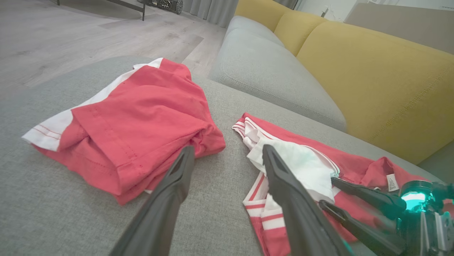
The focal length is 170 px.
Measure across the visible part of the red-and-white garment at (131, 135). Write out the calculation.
Actual span ≈ 18.4 cm
Opposite edges: (74, 171), (203, 92)
Span in the image = √((203 − 74)² + (171 − 92)²) = 151 px
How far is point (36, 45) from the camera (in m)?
0.862
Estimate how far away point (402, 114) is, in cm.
54.8
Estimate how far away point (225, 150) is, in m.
0.231
